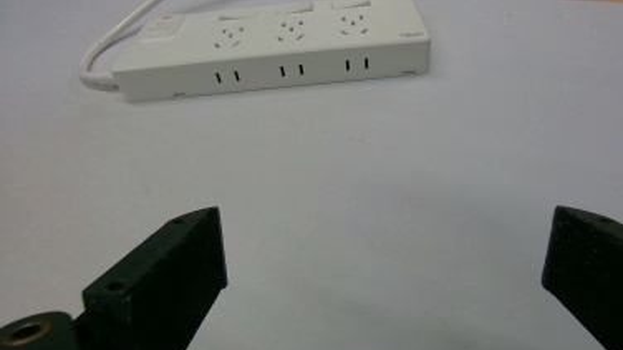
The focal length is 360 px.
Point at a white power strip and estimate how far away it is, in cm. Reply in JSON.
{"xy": [342, 38], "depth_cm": 23.9}
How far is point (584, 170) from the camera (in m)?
0.18
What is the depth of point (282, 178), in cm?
18.8
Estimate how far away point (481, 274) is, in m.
0.14
